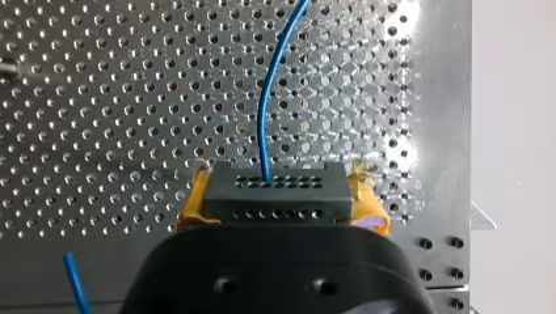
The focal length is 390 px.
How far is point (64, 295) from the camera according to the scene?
1.233 feet

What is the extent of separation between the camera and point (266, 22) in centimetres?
35.2

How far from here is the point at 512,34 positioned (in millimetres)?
362

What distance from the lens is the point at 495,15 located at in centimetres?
35.9

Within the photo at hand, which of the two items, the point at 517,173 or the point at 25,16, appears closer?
the point at 25,16

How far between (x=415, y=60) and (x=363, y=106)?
2.41 inches

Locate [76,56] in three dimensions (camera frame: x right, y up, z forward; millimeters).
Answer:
(-179, 95, 353)

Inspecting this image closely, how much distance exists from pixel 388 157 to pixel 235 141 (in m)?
0.14

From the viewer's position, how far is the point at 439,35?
35.5cm

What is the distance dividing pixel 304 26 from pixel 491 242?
0.28 m

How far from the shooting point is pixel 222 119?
36.0cm

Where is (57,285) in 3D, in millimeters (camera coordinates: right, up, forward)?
(-209, -118, 375)

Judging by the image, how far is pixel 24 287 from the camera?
1.230 feet

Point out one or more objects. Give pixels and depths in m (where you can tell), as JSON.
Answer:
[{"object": "dark connector", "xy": [274, 191]}, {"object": "perforated worktop", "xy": [99, 98], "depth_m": 0.358}]

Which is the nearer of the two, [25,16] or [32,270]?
[25,16]

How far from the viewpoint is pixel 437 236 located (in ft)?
1.22

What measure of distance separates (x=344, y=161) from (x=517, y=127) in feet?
0.55
